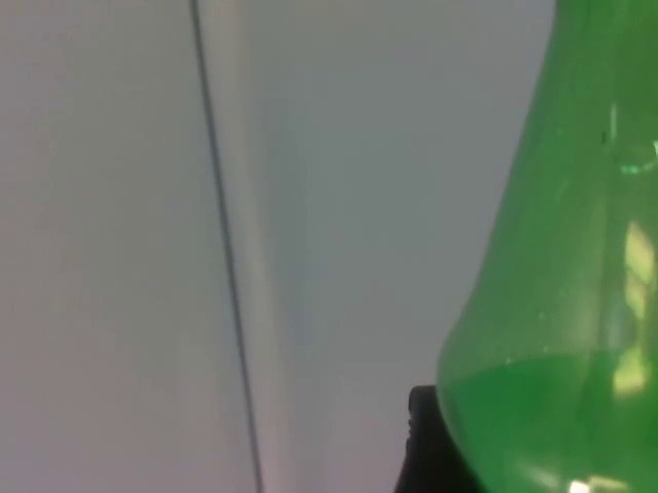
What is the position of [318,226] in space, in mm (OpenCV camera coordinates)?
(-8, -17, 347)

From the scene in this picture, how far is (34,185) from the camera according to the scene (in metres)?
0.268

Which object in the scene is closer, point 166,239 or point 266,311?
point 166,239

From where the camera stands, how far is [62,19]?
10.51 inches

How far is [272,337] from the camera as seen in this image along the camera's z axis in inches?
13.50

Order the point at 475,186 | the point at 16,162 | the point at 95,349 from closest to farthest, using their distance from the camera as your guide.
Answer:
1. the point at 16,162
2. the point at 95,349
3. the point at 475,186

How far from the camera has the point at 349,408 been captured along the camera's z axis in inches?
14.15

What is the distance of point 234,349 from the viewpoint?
0.335m

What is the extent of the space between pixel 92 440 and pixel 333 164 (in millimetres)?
181

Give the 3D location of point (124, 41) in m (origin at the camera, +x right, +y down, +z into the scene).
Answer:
(-0.092, -0.096, 0.281)

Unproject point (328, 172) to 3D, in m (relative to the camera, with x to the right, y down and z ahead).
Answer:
(-0.002, -0.047, 0.342)

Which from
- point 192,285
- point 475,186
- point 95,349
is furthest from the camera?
point 475,186

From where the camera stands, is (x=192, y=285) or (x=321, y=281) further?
(x=321, y=281)

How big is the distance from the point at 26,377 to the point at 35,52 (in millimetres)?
137

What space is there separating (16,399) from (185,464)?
8.9 centimetres

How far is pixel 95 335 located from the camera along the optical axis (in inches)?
11.35

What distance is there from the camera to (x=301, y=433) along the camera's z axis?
0.353 m

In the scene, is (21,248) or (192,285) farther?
(192,285)

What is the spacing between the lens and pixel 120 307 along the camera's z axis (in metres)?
0.293

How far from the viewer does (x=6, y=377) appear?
0.270 metres

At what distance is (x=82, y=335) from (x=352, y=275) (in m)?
0.143

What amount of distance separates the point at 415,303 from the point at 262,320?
8.8cm

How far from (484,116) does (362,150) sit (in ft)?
0.216
